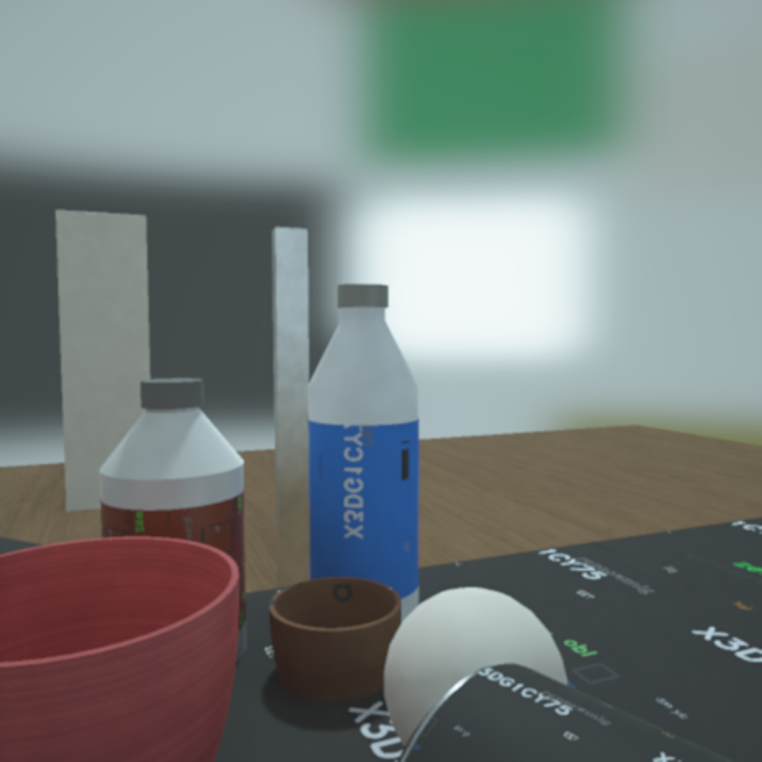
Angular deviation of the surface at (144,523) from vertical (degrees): 0
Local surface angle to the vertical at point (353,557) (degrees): 0
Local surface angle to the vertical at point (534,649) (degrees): 40
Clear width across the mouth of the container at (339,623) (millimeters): 59
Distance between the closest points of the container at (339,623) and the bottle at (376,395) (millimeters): 10
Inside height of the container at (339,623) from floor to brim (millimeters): 31
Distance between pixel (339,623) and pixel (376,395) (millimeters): 122
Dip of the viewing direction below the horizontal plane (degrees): 4
